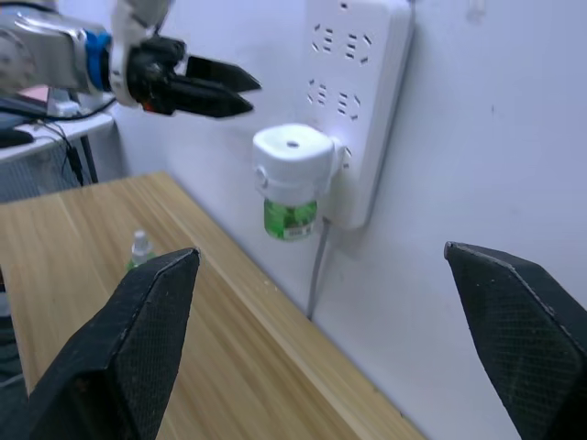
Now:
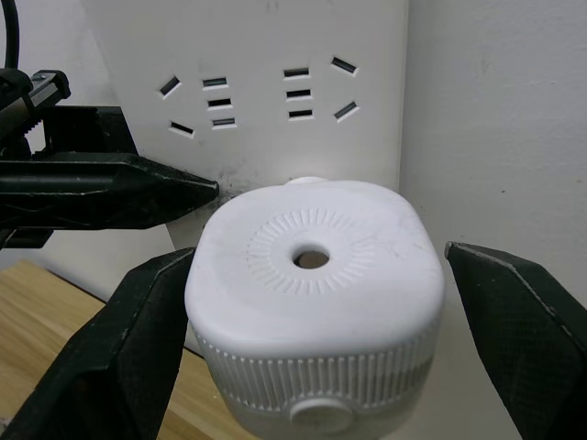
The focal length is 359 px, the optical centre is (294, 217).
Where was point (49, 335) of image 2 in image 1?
[169, 220]
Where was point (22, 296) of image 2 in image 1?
[157, 191]
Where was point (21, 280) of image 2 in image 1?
[159, 182]
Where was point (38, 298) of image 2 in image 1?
[166, 195]
